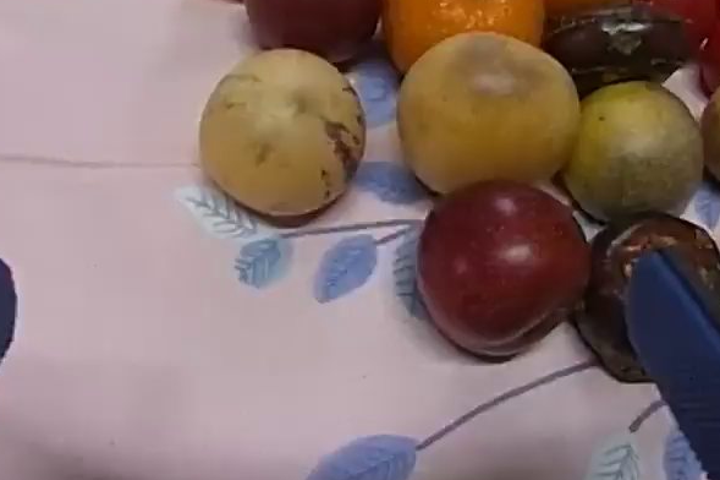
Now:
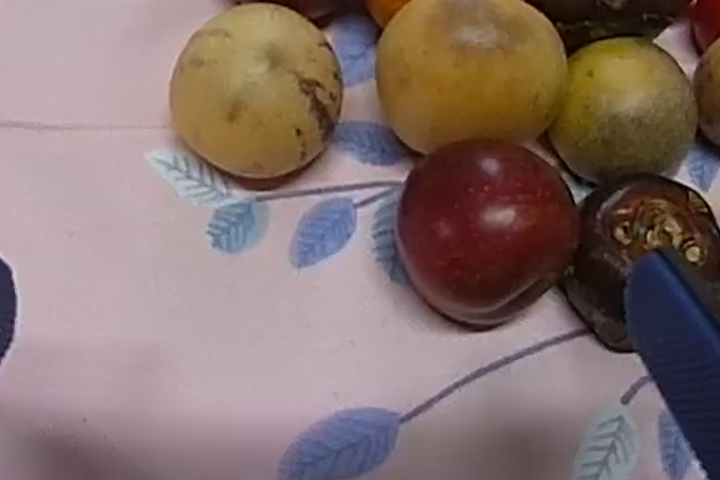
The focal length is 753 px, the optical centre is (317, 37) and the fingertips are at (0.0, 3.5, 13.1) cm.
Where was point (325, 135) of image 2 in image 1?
[349, 175]
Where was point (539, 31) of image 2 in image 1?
[554, 77]
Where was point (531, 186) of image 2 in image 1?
[544, 225]
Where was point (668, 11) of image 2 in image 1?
[676, 56]
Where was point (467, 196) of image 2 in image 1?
[484, 235]
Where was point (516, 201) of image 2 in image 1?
[530, 239]
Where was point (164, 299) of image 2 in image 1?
[189, 329]
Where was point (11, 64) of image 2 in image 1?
[42, 101]
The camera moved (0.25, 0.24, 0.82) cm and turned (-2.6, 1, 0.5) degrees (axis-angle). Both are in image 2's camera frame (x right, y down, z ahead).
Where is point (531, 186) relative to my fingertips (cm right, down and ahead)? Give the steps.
In image 1: (544, 225)
Lens distortion: too large to triangulate
Depth ≈ 14.4 cm
Right of the camera ≈ 4.3 cm
Down from the camera ≈ 3.0 cm
Offset = (right, down, depth) - fingertips = (4.3, 3.0, 14.4) - (0.0, 3.5, 13.1) = (4.3, -0.5, 1.3) cm
Between the fingers? maybe
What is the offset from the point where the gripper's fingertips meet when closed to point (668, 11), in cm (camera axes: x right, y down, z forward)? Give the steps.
In image 1: (676, 56)
Lens distortion: too large to triangulate
Depth ≈ 18.7 cm
Right of the camera ≈ 9.4 cm
Down from the camera ≈ -0.7 cm
Offset = (right, down, depth) - fingertips = (9.4, -0.7, 18.7) - (0.0, 3.5, 13.1) = (9.4, -4.2, 5.6) cm
Between the fingers? no
